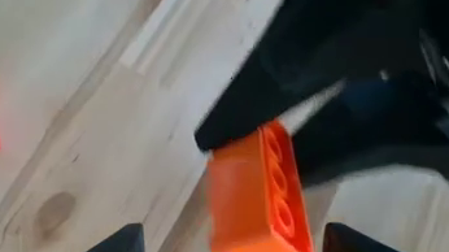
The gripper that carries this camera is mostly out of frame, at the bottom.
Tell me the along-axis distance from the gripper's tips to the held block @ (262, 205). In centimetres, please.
3.2 cm

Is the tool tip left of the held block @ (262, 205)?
Yep

